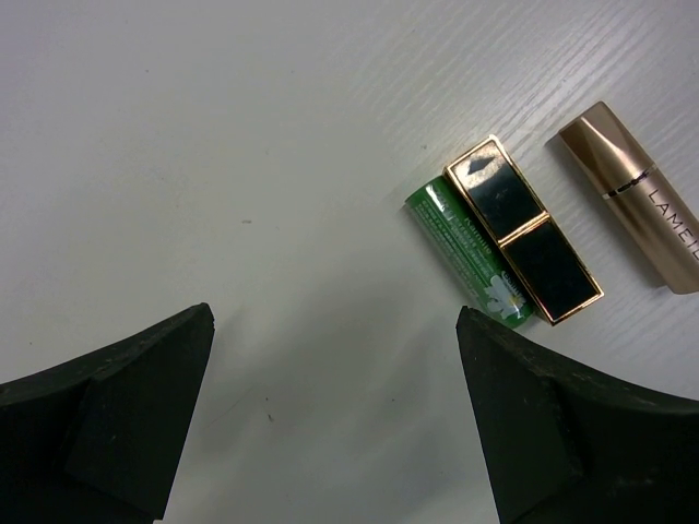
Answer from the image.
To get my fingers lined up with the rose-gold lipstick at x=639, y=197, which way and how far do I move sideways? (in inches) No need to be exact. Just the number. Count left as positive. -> -5
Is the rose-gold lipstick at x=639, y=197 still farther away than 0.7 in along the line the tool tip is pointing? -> yes
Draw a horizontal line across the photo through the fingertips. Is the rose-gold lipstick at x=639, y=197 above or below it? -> above
